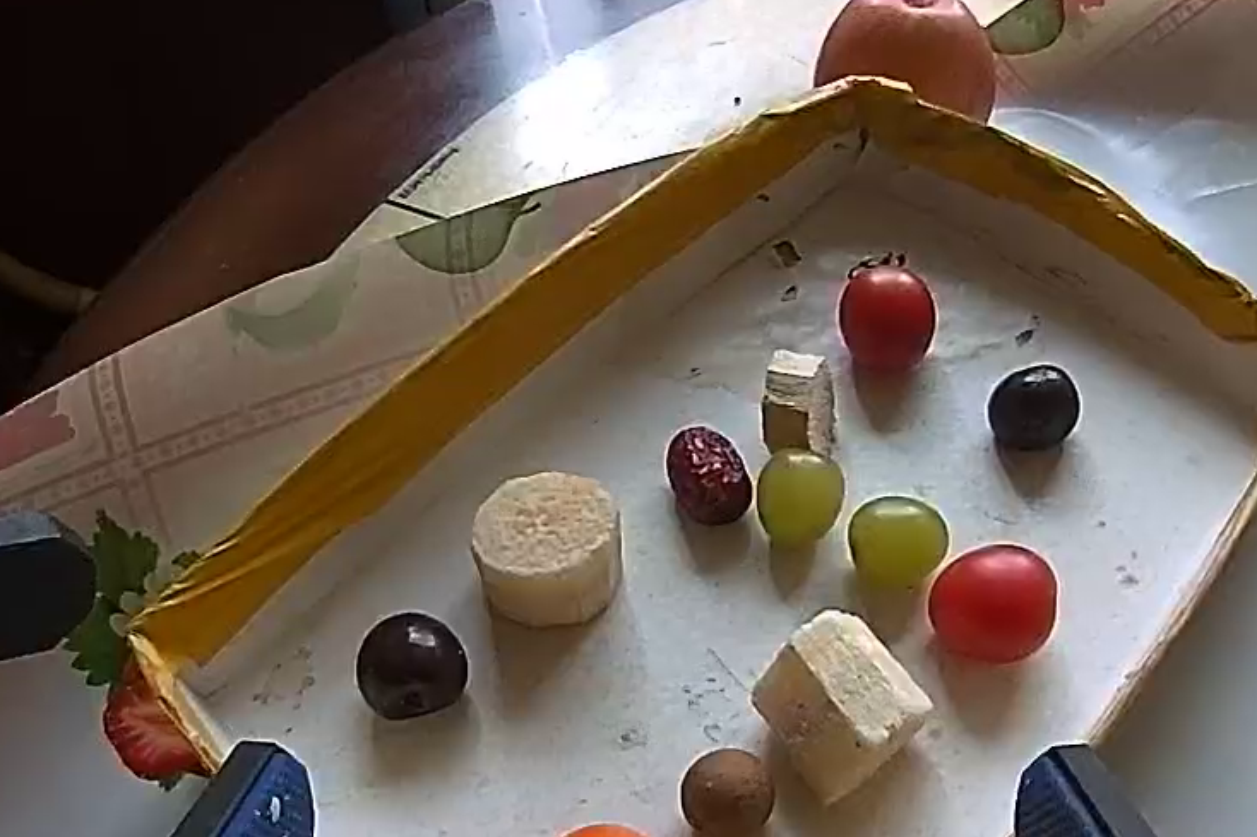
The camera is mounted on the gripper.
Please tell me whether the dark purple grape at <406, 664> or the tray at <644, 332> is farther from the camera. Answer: tray
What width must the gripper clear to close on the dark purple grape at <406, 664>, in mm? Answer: 29
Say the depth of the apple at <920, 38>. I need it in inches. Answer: 13.6
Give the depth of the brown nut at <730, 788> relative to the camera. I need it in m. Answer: 0.228
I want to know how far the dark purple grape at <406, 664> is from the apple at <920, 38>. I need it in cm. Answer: 27.0
